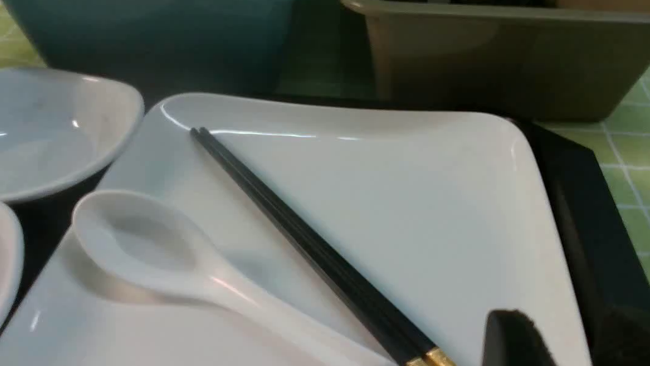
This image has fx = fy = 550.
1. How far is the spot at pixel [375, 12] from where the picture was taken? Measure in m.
0.319 meters
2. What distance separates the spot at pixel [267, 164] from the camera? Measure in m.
0.342 meters
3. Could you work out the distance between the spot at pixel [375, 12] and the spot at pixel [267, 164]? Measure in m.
0.109 meters
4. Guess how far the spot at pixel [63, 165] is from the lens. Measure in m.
0.350 meters
